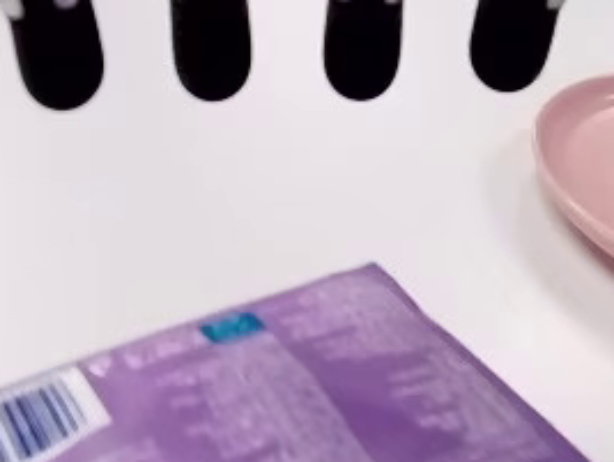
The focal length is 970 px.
Please tell me the depth of the point at 215,136 as seen from the camera. Round it.

17 inches or so.

Say which is nearer to the lens: the point at 185,182 or the point at 369,449.

The point at 369,449, I think.

Estimate the distance between the camera and the point at 412,364. Round it.

Roughly 7 inches.

From the camera's point of view, is the point at 198,265 or the point at 65,410 farther away?

It would be the point at 198,265.

The point at 155,357 — depth? Round it.

Maybe 7 inches.

